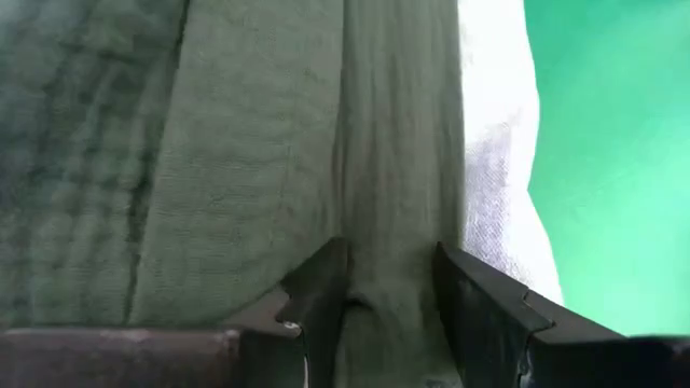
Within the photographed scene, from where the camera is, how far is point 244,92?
9.5 centimetres

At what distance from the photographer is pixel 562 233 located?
15.5cm

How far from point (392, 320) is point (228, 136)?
2.59 inches

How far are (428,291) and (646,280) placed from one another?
0.122 m

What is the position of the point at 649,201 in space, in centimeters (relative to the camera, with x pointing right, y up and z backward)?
(14.6, -0.2, -16.7)

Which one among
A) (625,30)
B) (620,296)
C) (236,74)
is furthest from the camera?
(625,30)

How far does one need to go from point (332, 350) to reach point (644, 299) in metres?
0.148

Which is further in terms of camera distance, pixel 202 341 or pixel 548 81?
pixel 548 81

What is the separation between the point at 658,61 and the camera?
0.200m

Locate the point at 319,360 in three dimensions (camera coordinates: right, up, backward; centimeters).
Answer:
(-0.6, -3.3, -7.1)

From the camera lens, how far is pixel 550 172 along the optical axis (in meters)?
0.164

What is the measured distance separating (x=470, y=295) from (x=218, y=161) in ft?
0.227

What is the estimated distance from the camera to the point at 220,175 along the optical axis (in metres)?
0.089

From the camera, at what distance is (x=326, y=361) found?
7.7cm

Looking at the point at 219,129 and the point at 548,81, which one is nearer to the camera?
the point at 219,129

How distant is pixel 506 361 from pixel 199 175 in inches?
3.11

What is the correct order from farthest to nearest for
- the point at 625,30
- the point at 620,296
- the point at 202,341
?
the point at 625,30, the point at 620,296, the point at 202,341

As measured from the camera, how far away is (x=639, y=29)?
0.682ft

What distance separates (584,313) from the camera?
0.475 feet

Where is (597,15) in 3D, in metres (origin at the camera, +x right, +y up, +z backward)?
(0.149, 0.109, -0.206)

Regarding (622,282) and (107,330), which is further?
(622,282)

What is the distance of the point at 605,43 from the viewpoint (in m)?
0.199

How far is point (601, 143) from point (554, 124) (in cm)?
2.5
